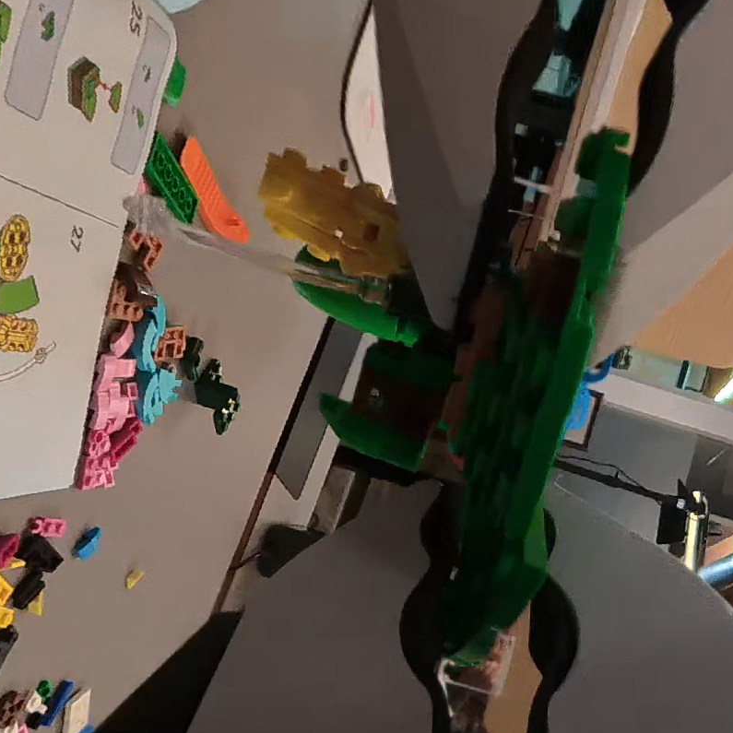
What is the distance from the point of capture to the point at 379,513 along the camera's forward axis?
114 mm

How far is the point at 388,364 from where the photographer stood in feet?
0.47

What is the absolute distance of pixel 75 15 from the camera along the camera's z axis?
0.29 m

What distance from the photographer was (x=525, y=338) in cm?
10.1

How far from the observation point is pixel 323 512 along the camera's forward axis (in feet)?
5.30

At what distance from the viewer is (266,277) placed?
50.9 centimetres
